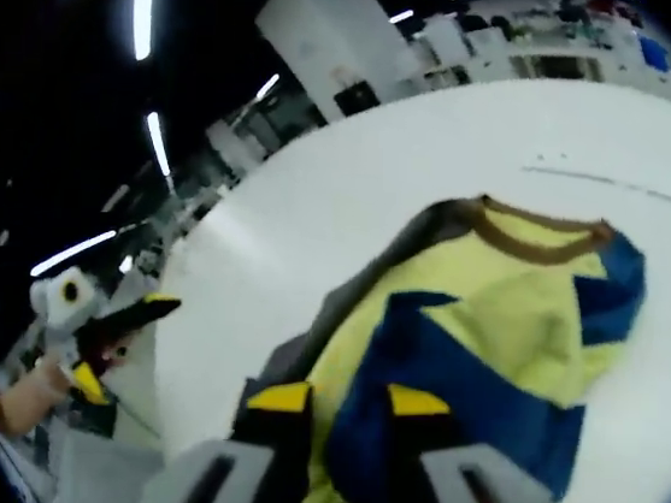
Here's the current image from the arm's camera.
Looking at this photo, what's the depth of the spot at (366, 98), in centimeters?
216.7 cm

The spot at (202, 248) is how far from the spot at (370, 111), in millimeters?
936 mm

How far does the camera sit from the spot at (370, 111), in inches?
41.5 in

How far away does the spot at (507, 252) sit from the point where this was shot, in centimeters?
17.1 cm

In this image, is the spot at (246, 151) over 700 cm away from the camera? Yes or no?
No

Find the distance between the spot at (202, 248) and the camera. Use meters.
0.814 m

